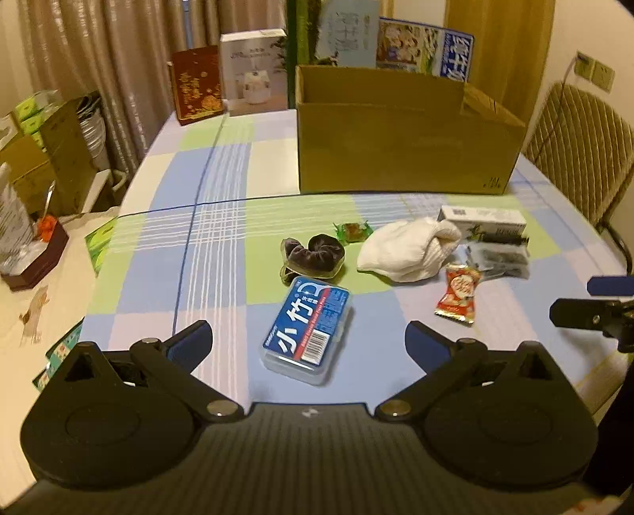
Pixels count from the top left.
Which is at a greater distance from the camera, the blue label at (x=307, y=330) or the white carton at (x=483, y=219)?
The white carton.
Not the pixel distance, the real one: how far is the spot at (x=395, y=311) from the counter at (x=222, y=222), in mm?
233 millimeters.
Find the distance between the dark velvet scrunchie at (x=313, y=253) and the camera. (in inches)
10.7 inches.
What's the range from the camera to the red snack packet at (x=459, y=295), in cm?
26.3 centimeters.
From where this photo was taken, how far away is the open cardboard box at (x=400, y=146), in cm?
34.8 centimeters.
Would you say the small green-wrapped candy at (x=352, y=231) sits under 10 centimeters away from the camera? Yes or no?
No.
